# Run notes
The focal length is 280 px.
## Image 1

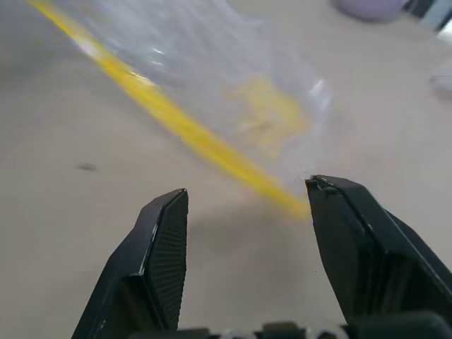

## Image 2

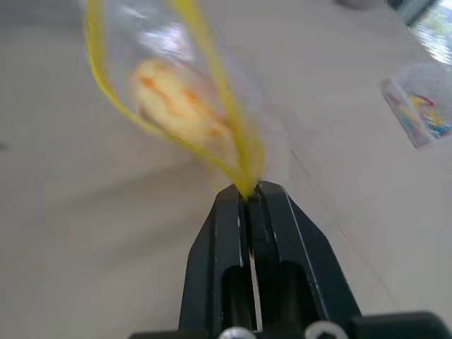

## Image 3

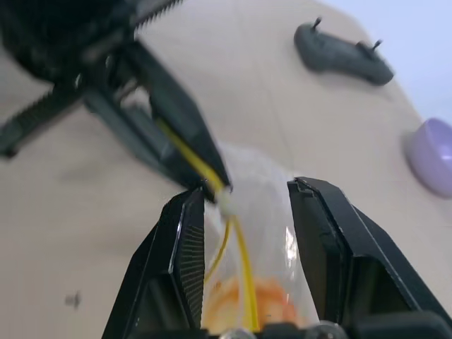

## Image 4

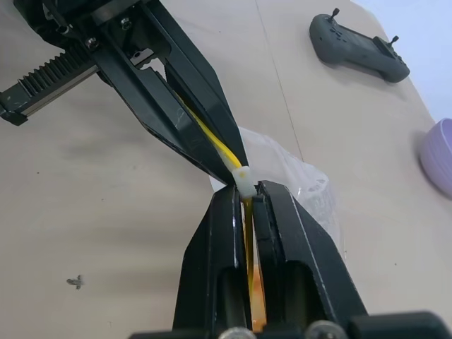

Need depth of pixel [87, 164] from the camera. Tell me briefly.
The camera is 17.9 centimeters from pixel [87, 164].

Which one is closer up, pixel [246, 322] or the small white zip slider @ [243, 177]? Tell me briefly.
Pixel [246, 322], I think.

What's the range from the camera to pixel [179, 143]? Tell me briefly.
Looks like 10.0 centimeters.

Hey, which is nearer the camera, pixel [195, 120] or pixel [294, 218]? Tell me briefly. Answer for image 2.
That's pixel [294, 218].

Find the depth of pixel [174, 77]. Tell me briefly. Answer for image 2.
Maybe 18.9 centimeters.

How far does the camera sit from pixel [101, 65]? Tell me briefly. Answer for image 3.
It's about 11.1 centimeters away.

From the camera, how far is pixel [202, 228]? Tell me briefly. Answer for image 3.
It's roughly 8.9 centimeters from the lens.

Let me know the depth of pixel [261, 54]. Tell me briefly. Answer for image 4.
Roughly 35.5 centimeters.

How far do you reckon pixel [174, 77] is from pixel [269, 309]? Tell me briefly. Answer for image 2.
It's about 16.2 centimeters.

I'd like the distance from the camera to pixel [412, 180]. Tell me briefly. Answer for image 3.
Around 38.2 centimeters.

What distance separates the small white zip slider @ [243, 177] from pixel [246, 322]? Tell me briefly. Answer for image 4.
That's roughly 4.1 centimeters.

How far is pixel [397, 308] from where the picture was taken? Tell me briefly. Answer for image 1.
Around 6.3 centimeters.

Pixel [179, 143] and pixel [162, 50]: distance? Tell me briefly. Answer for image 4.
4.2 centimeters

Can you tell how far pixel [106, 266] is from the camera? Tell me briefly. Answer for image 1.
I'd estimate 6.2 centimeters.

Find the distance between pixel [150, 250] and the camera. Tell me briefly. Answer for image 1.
Its depth is about 6.4 centimeters.

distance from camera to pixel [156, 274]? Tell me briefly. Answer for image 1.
Maybe 6.4 centimeters.

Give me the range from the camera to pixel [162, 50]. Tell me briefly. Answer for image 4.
Looks like 11.3 centimeters.

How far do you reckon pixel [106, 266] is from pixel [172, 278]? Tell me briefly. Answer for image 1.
Around 1.9 centimeters.

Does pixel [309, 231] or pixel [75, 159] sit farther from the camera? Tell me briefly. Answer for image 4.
pixel [75, 159]

